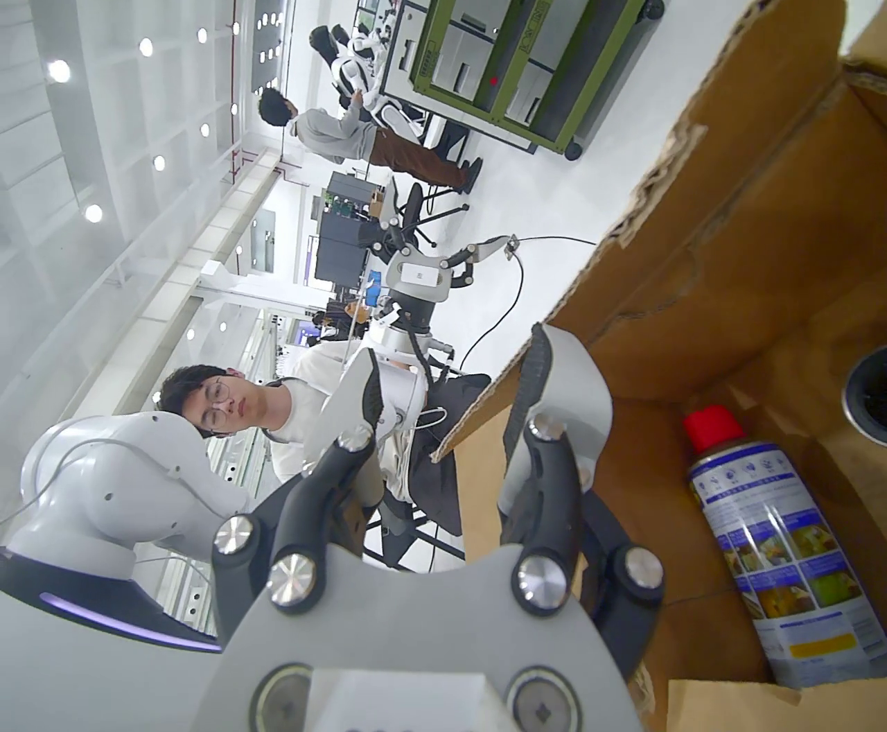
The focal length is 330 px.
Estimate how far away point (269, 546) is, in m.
0.07
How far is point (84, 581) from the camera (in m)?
0.22
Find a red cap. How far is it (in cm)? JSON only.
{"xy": [712, 426], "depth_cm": 22.5}
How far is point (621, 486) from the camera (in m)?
0.22
